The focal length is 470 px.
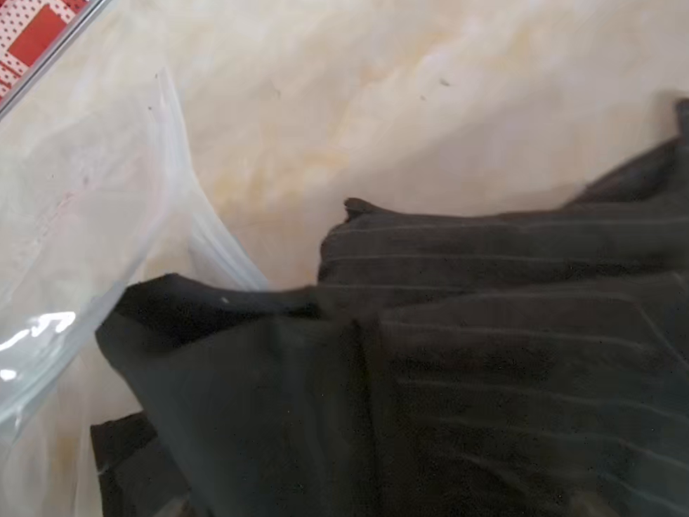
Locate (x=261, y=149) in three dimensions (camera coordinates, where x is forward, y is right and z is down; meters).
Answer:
(0.271, -0.045, -0.057)

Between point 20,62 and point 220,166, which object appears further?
point 20,62

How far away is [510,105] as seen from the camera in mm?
197

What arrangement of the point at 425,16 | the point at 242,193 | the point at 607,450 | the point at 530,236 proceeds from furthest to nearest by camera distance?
the point at 242,193, the point at 425,16, the point at 530,236, the point at 607,450

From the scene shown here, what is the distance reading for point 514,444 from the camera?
0.152 m

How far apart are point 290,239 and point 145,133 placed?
155 millimetres

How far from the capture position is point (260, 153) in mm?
271

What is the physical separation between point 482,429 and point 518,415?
0.014 meters

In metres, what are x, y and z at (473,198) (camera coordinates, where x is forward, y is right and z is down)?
(0.198, 0.056, -0.024)

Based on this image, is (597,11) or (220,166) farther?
(220,166)

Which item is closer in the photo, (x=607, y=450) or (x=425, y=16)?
(x=607, y=450)

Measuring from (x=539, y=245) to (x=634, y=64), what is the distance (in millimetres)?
79

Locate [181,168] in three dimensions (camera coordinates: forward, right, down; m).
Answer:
(0.306, -0.101, -0.052)

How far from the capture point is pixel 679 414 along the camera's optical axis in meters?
0.125

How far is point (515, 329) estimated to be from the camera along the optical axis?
150 millimetres

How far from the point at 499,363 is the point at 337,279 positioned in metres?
0.081

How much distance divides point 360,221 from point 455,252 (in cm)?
5.2

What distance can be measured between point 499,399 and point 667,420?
4.8 centimetres

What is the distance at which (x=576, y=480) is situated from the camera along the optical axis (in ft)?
0.464

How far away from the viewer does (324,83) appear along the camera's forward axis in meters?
0.256

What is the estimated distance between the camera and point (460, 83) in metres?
0.212

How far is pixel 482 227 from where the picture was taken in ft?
0.566

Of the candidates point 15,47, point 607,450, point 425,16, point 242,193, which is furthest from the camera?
point 15,47
